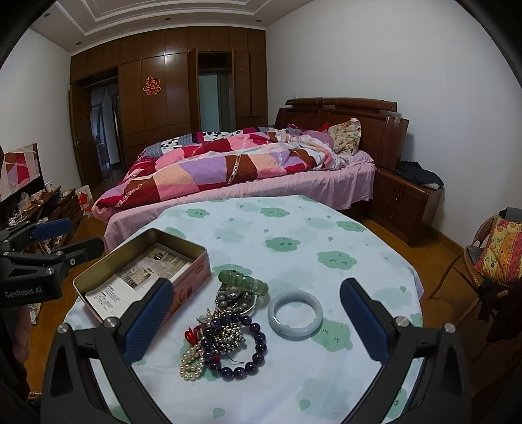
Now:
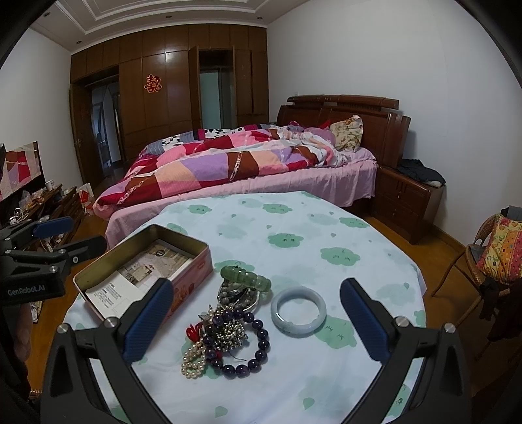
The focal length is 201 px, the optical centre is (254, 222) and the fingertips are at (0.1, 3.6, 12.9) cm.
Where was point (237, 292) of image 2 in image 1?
[235, 296]
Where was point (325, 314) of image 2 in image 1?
[322, 317]
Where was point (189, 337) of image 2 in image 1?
[188, 339]
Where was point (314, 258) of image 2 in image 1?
[311, 262]
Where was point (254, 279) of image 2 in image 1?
[251, 282]
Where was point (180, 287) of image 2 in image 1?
[178, 290]
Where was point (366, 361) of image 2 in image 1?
[363, 364]
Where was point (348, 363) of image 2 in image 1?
[344, 365]
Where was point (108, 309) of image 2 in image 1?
[107, 311]
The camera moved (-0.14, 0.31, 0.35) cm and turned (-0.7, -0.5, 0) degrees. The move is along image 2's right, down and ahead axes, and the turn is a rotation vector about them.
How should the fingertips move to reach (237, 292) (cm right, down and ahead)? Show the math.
Match in image 1: (235, 296)
Lens distortion: small
Without the rotation = (235, 296) rotated by (0.7, 0.5, 0) degrees = (237, 293)
Shift in y = 293 - 292 = 1 px, too small to triangulate
Estimated depth ≈ 26.0 cm
Right of the camera ≈ -2.3 cm
Down from the camera ≈ 9.5 cm
From the fingertips = (right, down, depth) - fingertips = (-2.3, 9.5, 26.0) - (0.1, 3.6, 12.9) = (-2.4, 5.9, 13.1) cm
Would closing now pinch that exact spot? no
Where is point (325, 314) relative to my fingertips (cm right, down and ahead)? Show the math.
Match in image 1: (322, 317)
Lens distortion: too large to triangulate
Estimated depth ≈ 23.3 cm
Right of the camera ≈ 9.4 cm
Down from the camera ≈ 12.1 cm
From the fingertips = (right, down, depth) - fingertips = (9.4, 12.1, 23.3) - (0.1, 3.6, 12.9) = (9.3, 8.5, 10.4) cm
Would closing now pinch that exact spot? no
